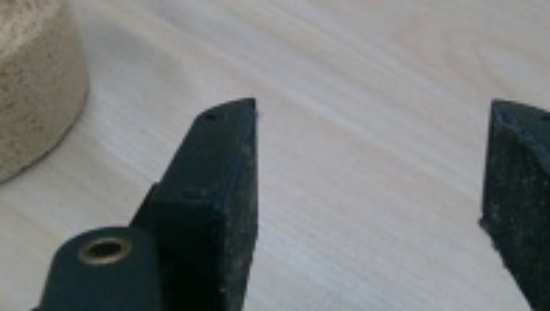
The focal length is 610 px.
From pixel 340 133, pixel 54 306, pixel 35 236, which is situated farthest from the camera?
pixel 340 133

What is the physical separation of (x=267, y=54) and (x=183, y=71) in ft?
0.10

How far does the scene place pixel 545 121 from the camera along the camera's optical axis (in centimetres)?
8.9

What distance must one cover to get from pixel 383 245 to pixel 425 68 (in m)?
0.08

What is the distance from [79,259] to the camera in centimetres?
6.8

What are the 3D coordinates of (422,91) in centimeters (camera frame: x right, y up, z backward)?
(5.4, 2.4, -21.9)

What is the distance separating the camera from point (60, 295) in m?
0.06

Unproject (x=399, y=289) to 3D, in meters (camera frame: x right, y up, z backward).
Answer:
(0.036, -0.038, -0.173)

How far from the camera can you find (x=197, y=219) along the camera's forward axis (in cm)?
7.2

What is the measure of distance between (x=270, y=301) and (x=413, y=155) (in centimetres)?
7.0

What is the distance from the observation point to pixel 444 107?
0.21 metres

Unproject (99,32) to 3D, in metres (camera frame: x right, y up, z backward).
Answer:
(-0.061, 0.044, -0.218)

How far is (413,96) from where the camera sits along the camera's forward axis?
0.22 metres

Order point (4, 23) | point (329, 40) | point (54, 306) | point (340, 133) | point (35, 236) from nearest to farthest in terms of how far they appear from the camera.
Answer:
point (54, 306)
point (4, 23)
point (35, 236)
point (340, 133)
point (329, 40)

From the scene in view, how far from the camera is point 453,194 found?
194 mm

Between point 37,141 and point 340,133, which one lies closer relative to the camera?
point 37,141

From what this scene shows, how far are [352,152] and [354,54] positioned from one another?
0.150 feet

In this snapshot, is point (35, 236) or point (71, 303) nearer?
point (71, 303)

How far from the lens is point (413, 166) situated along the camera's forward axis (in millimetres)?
198

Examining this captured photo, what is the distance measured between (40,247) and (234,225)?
0.356ft

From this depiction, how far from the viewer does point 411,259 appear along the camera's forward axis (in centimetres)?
17.9

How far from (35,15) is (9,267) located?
0.216ft

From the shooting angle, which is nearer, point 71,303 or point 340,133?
point 71,303
